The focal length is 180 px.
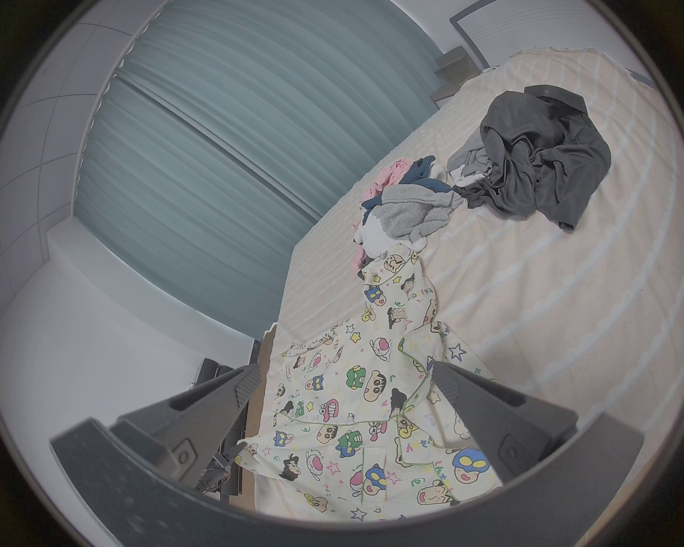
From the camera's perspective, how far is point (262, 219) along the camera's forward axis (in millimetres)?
1365

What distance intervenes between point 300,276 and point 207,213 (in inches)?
41.49

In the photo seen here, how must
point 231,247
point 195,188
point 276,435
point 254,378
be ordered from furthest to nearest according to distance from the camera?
point 231,247, point 195,188, point 276,435, point 254,378

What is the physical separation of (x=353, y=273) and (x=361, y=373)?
0.974 feet

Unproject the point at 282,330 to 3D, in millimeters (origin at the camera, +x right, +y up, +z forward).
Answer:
(-247, -237, 732)

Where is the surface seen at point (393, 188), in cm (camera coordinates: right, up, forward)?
(12.8, 21.2, 42.6)

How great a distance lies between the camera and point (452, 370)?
0.072 m

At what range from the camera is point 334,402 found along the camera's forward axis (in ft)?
1.083

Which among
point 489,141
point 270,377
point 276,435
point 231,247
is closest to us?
point 489,141

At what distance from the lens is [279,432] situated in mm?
357

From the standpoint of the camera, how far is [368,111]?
1.032m

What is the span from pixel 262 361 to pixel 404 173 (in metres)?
2.096

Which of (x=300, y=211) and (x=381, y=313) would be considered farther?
(x=300, y=211)

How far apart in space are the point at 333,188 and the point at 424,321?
1279mm

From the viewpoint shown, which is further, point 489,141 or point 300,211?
point 300,211

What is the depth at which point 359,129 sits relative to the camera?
1.099 meters

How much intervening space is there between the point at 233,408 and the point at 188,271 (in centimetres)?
199.8

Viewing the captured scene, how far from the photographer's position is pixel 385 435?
0.735 feet

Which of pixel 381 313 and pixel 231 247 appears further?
pixel 231 247

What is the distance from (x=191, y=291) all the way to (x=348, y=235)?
1.801 meters

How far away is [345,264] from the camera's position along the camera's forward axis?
2.061 feet

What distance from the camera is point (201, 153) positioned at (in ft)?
3.213

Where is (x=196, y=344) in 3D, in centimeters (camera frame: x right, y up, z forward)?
(-146.4, -71.5, 148.9)
